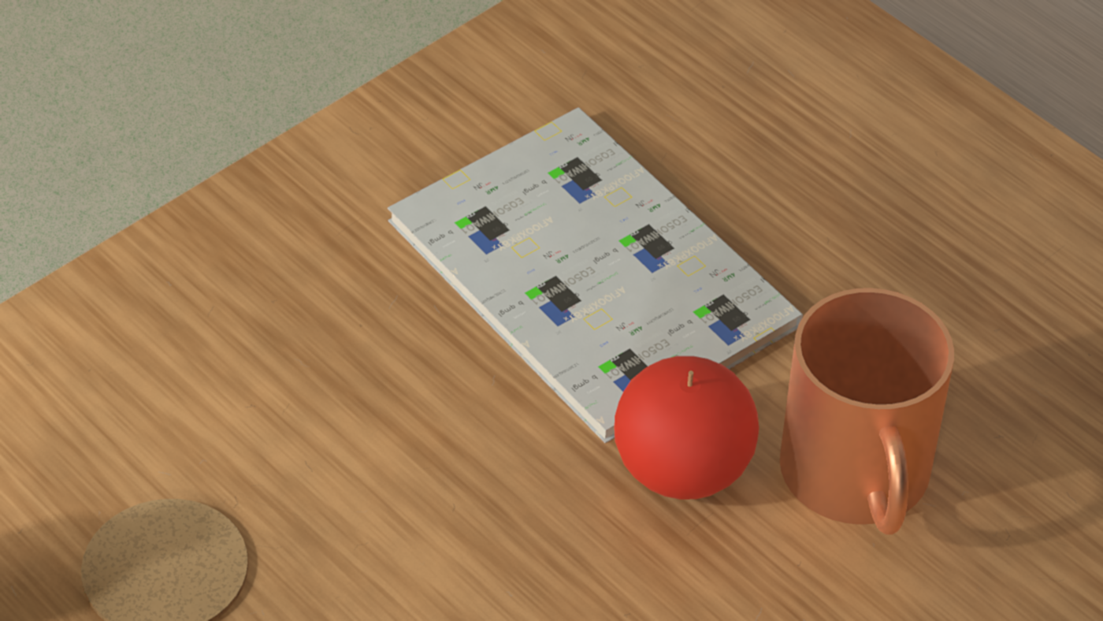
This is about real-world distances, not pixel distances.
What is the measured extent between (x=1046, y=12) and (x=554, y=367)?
0.380 meters

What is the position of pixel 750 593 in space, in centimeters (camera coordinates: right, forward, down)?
(10.6, 139.9, 15.1)

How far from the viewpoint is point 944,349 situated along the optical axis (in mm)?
1394

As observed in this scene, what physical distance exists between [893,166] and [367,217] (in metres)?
0.324

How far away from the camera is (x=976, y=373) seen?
1.502 m

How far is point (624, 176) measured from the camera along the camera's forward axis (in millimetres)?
1586

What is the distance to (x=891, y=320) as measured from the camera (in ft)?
4.665

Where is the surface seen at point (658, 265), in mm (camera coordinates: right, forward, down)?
(63, 1538, -27)

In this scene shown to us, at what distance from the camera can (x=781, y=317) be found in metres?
1.513

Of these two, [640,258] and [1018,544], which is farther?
[640,258]

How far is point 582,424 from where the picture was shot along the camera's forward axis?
1.474m

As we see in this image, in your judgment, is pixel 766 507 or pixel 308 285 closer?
pixel 766 507

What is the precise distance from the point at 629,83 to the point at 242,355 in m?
0.322

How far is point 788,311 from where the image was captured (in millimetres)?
1516

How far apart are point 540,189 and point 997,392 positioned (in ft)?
0.981

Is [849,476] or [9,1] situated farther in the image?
[9,1]

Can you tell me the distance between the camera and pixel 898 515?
1.365m
